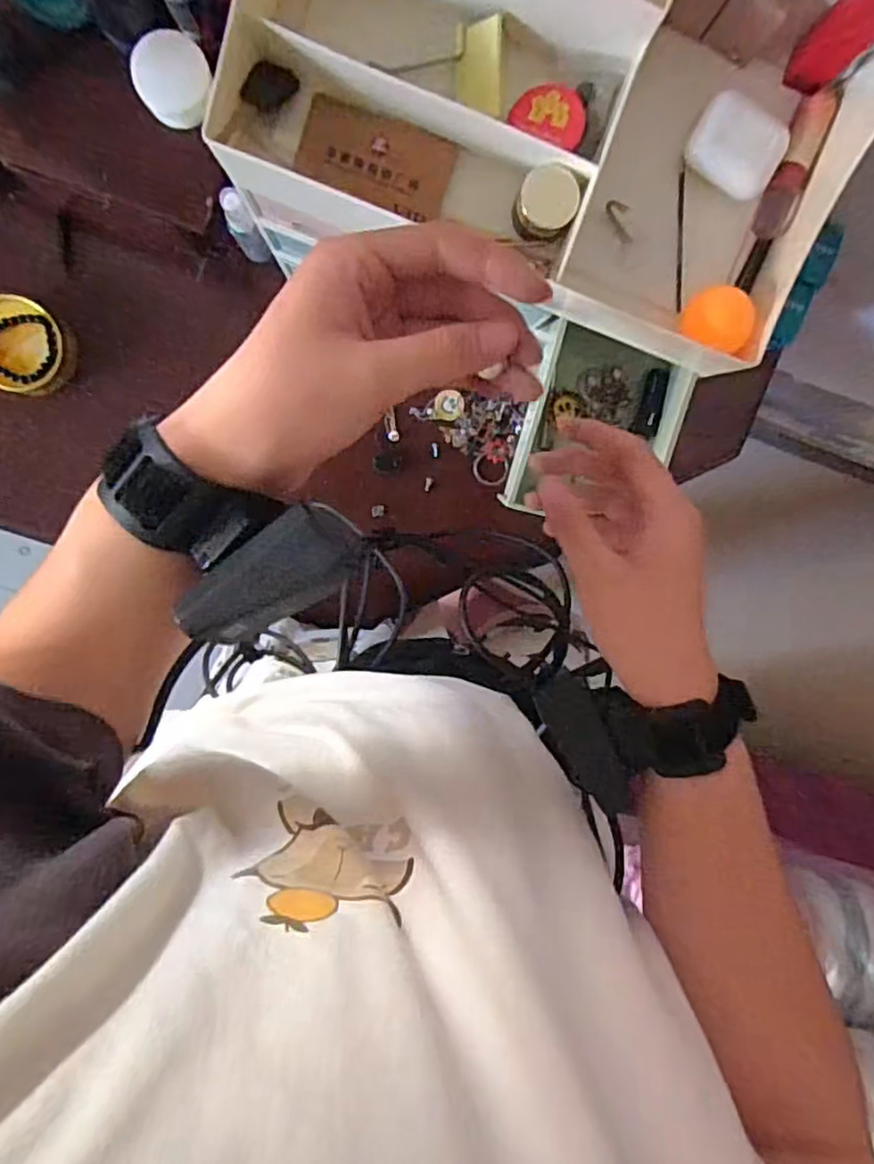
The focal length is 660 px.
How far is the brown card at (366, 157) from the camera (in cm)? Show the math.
Endpoints: (302, 130), (448, 186)
Real size ≈ 8.9 cm
Size in the image = √((448 − 302)² + (186 − 130)²) = 156 px
Depth = focal length × real size ÷ size in the image = 660 × 8.9 ÷ 156 = 37.7 cm
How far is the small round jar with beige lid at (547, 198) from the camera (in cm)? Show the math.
Endpoints: (547, 164), (547, 241)
Real size ≈ 4.2 cm
Size in the image = 241 − 164 = 77 px
Depth = focal length × real size ÷ size in the image = 660 × 4.2 ÷ 77 = 36.0 cm
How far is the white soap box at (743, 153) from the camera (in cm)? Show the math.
Endpoints: (697, 119), (774, 173)
Real size ≈ 5.3 cm
Size in the image = √((774 − 697)² + (173 − 119)²) = 94 px
Depth = focal length × real size ÷ size in the image = 660 × 5.3 ÷ 94 = 37.2 cm
